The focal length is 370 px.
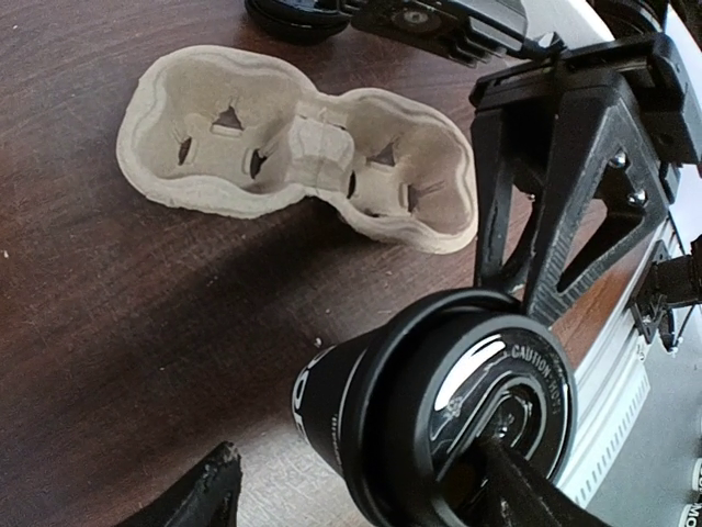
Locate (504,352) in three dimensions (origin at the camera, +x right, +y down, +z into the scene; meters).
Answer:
(0.041, 0.022, 0.099)

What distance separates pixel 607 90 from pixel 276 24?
0.779ft

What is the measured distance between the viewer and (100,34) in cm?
18.9

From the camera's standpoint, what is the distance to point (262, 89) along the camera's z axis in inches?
7.75

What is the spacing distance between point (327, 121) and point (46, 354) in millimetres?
208

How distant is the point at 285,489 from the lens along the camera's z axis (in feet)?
0.591

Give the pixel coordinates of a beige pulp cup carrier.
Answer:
(297, 144)

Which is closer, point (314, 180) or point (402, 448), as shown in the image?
point (402, 448)

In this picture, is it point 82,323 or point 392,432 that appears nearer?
point 392,432

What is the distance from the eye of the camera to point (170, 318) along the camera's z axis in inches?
7.02

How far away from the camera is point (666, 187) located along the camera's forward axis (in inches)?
4.21

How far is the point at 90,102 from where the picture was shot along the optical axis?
18.0cm

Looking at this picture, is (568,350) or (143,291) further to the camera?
(568,350)

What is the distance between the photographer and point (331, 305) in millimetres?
218

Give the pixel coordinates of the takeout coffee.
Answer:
(362, 407)

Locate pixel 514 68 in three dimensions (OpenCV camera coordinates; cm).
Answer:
(6.6, -8.8, 13.2)

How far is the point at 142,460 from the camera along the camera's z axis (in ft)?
0.504

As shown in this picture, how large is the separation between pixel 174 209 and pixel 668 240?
0.710 metres

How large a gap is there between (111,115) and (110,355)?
0.488 feet
